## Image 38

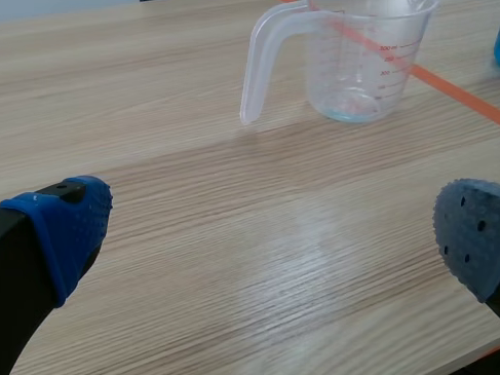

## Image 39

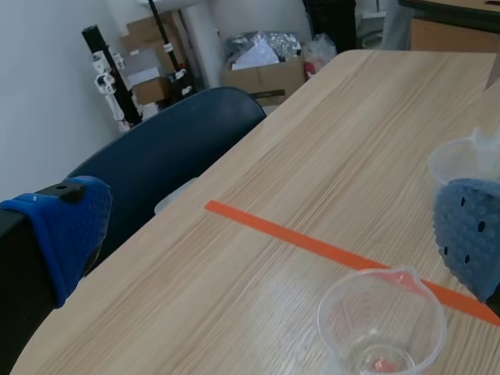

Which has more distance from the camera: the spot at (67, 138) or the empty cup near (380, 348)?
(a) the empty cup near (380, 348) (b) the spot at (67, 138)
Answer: b
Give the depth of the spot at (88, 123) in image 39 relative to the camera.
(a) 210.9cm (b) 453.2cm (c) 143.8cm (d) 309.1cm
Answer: a
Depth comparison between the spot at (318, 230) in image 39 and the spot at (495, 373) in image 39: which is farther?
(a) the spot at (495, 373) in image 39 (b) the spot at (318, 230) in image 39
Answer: b
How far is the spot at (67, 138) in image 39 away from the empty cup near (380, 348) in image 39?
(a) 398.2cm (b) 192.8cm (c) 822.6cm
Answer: b
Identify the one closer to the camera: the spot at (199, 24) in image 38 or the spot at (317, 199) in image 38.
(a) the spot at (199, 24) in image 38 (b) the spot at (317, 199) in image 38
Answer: b
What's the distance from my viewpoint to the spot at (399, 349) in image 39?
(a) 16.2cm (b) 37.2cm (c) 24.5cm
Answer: b
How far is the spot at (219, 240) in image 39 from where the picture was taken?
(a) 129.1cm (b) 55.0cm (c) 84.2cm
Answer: b
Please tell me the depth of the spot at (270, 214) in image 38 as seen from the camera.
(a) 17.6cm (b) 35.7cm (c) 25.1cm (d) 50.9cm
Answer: c
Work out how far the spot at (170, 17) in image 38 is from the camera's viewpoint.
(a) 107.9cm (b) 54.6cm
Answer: b
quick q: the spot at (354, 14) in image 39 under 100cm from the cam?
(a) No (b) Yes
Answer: a
